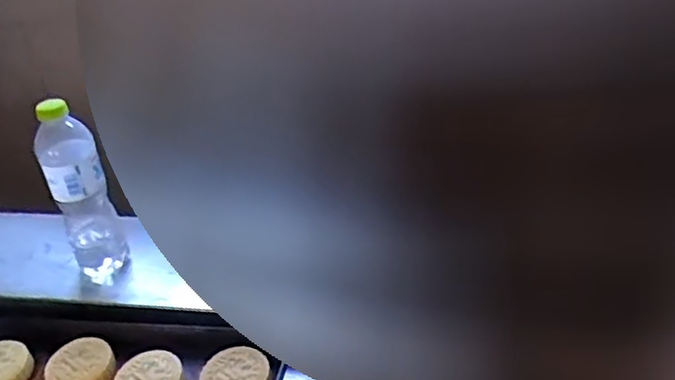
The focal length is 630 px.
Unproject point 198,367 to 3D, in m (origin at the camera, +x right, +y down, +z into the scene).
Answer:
(-0.152, 0.194, 0.693)

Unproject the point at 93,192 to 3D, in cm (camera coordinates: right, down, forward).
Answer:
(-28.4, 0.2, 73.6)

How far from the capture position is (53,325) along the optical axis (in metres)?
0.745

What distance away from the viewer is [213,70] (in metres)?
1.547

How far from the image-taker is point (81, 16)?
4.972ft

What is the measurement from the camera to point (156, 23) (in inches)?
57.65

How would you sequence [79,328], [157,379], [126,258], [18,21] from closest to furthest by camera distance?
[157,379]
[79,328]
[126,258]
[18,21]

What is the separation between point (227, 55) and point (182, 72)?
18.9cm

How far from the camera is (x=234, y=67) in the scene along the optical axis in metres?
1.470

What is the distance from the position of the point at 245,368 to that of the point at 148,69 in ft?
3.652

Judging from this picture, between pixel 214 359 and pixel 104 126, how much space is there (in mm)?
1322

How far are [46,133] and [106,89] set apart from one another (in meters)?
1.037

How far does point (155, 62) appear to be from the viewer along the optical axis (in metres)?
1.571

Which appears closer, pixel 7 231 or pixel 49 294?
pixel 49 294

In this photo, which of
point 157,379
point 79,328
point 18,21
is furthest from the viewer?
point 18,21

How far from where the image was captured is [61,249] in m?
0.842

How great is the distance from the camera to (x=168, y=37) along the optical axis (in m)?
1.499

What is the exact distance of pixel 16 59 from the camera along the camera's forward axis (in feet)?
5.253

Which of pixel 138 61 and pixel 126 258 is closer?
pixel 126 258

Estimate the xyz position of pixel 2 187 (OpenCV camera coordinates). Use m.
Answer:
(-1.020, -0.006, 1.926)

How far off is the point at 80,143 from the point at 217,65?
83.1 centimetres

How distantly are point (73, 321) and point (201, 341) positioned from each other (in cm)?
16.5
